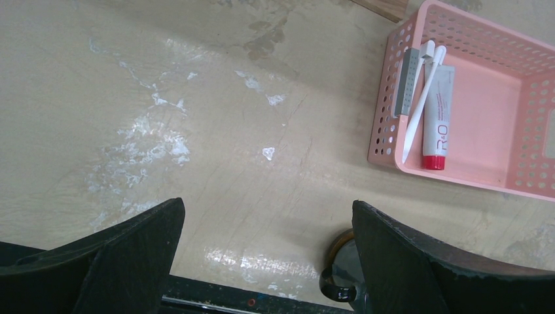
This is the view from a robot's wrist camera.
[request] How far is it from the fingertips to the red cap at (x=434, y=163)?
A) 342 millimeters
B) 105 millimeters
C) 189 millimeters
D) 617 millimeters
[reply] A
